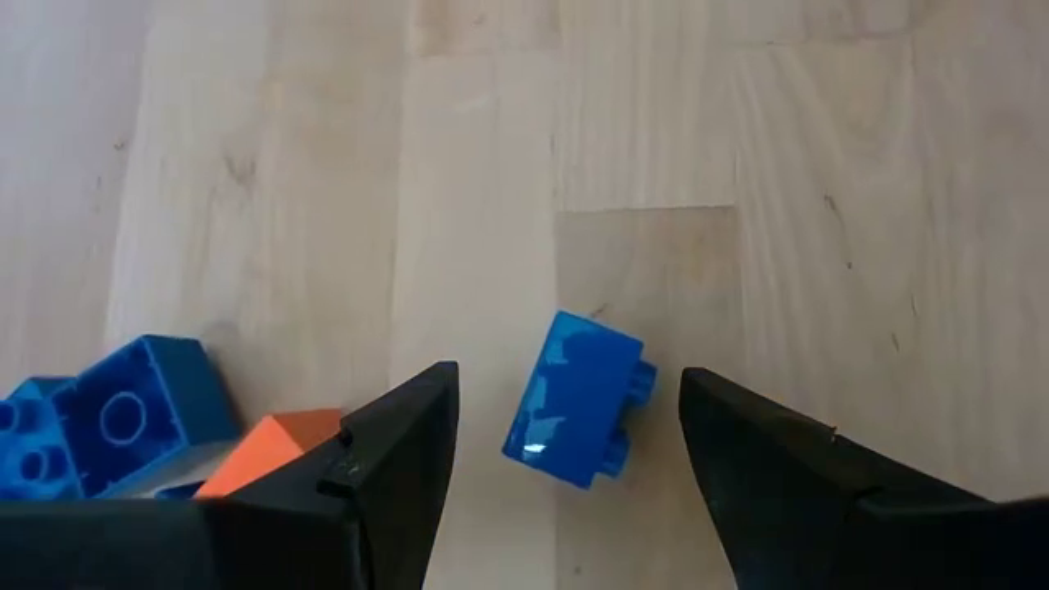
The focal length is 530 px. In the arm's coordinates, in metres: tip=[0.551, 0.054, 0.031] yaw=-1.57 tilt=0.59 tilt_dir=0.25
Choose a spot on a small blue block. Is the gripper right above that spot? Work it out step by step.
Small blue block: pixel (572, 402)
Spot straight below the gripper: (577, 392)
Error right in the image ≈ 0.000 m
Error up in the image ≈ -0.003 m
Image right, in the arm's axes = (cos(yaw), sin(yaw)) = (cos(-1.57), sin(-1.57)) = (0.001, -1.000)
Image up, in the arm's axes = (-sin(yaw), cos(yaw)) = (1.000, 0.001)
Move = error right × image right + error up × image up = 0.000 × (0.001, -1.000) + (-0.003) × (1.000, 0.001) = (-0.003, 0.000) m
New position = tip + move = (0.551, 0.054) + (-0.003, 0.000) = (0.548, 0.054) m
Distance to move = √((-0.003)² + 0.000²) = 0.003 m
Lined up (within 0.02 m)? 0.003 < 0.02, so yes
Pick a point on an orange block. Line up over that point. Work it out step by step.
Orange block: pixel (281, 446)
Spot straight below the gripper: (577, 392)
Error right in the image ≈ -0.064 m
Error up in the image ≈ -0.012 m
Image right, in the arm's axes = (cos(yaw), sin(yaw)) = (cos(-1.57), sin(-1.57)) = (0.001, -1.000)
Image up, in the arm's axes = (-sin(yaw), cos(yaw)) = (1.000, 0.001)
Move = error right × image right + error up × image up = -0.064 × (0.001, -1.000) + (-0.012) × (1.000, 0.001) = (-0.012, 0.064) m
New position = tip + move = (0.551, 0.054) + (-0.012, 0.064) = (0.539, 0.118) m
Distance to move = √((-0.012)² + 0.064²) = 0.065 m
Lined up already (within 0.02 m)? 0.065 ≥ 0.02, so no
